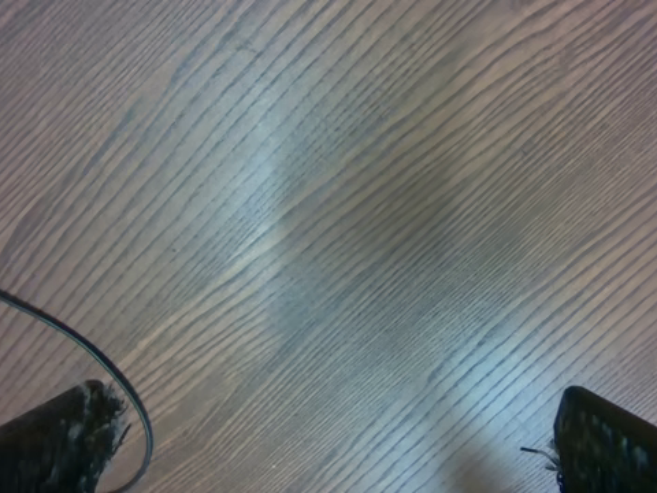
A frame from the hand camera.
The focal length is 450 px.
Judging by eye, the spot at x=159, y=114 is 30.4 cm from the camera.
The Euclidean distance from the spot at x=422, y=171 to the spot at x=501, y=159 measures 5.7 cm.
From the viewpoint of this photo, the spot at x=638, y=356 is 33.4 cm away.
The spot at x=501, y=159 has a depth from the camera of 30.7 cm.
The spot at x=279, y=160 lies at roughly 30.9 cm from the camera.
The estimated depth of the spot at x=386, y=148 from the camera is 30.6 cm.
